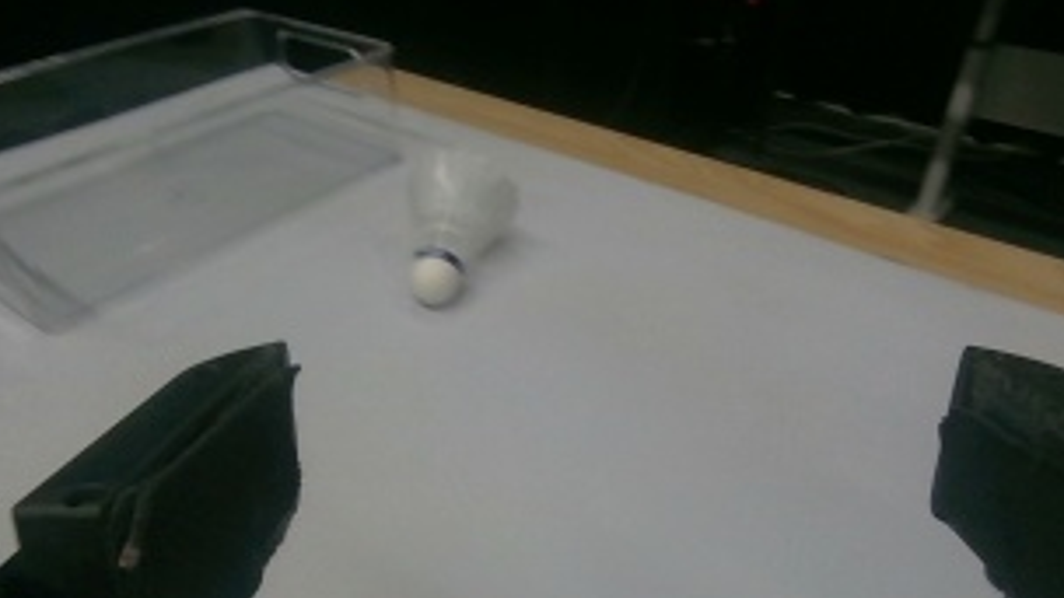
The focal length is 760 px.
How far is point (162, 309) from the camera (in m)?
0.39
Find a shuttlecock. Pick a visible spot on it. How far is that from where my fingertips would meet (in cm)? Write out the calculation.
Where the fingertips would meet: pixel (597, 400), depth ≈ 11.2 cm
Shuttlecock: pixel (463, 194), depth ≈ 39.6 cm
Forward = object depth - fingertip depth = 39.6 - 11.2 = 28.4 cm
Right of the fingertips ≈ -4.7 cm
Down from the fingertips ≈ -8.7 cm
Distance = √(forward² + right² + down²) = √(28.4² + (-4.7)² + (-8.7)²) = 30.1 cm
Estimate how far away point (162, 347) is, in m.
0.36
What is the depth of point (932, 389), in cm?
33.4
